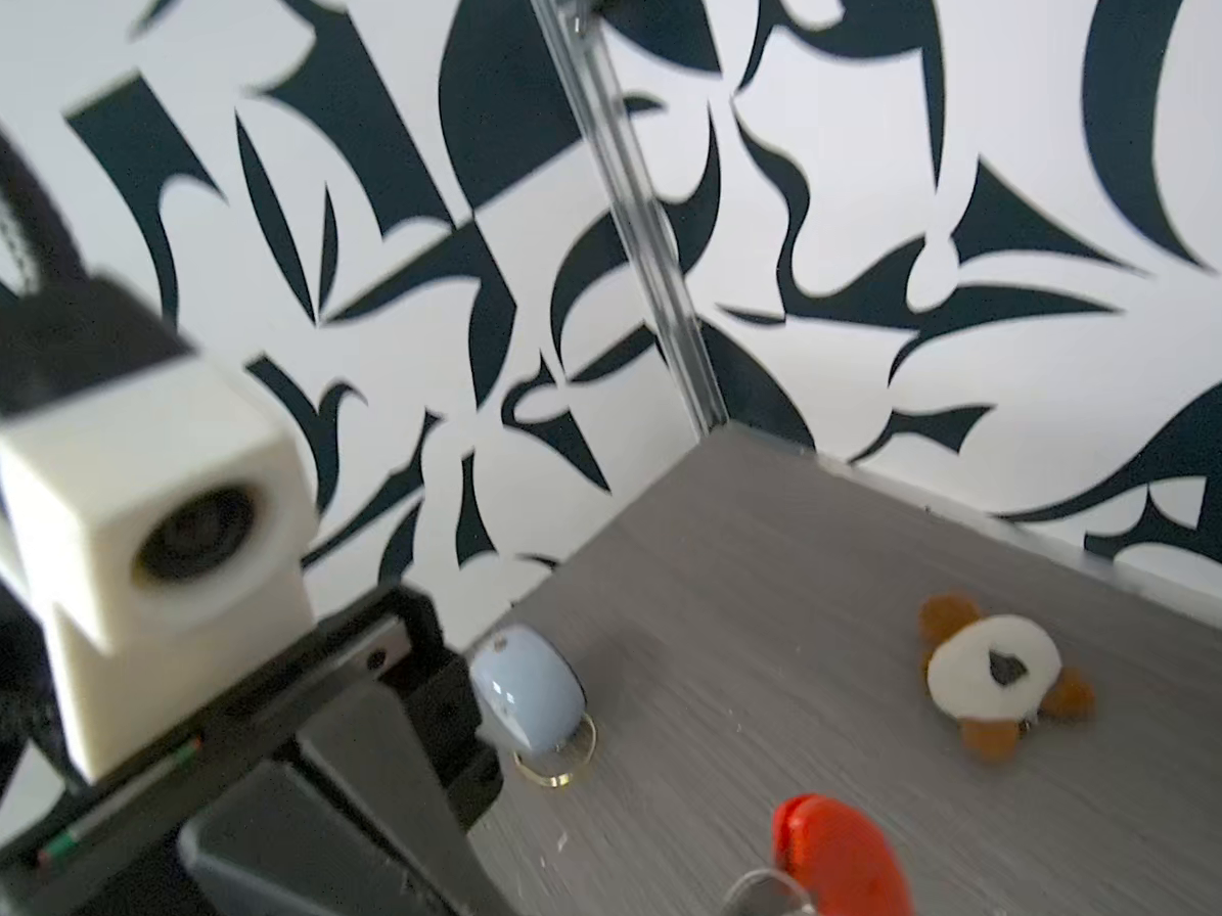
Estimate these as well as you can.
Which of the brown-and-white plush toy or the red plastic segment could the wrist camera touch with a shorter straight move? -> the red plastic segment
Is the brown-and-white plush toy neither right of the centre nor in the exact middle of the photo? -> no
